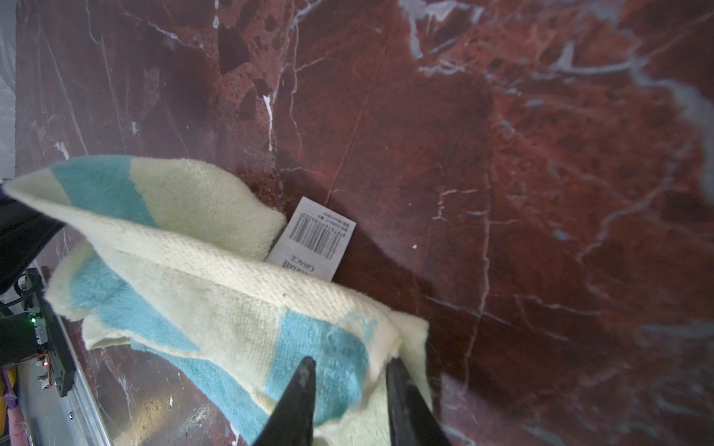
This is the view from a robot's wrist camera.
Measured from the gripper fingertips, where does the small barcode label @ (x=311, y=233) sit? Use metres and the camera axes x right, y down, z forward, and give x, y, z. -0.016, -0.047, 0.024
